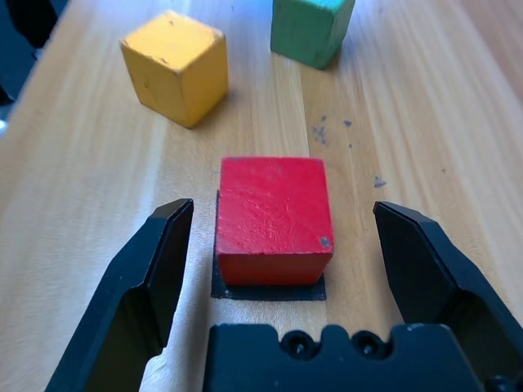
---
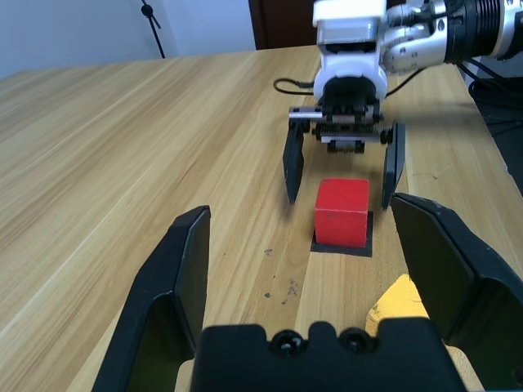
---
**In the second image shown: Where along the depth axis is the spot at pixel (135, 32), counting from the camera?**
1.633 m

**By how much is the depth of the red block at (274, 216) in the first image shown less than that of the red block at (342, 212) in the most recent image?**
0.130 m

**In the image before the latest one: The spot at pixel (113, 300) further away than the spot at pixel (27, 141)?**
no

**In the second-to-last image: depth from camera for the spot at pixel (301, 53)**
0.208 m

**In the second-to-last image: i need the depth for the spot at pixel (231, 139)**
0.180 m

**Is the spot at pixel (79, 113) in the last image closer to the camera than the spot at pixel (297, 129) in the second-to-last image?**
no

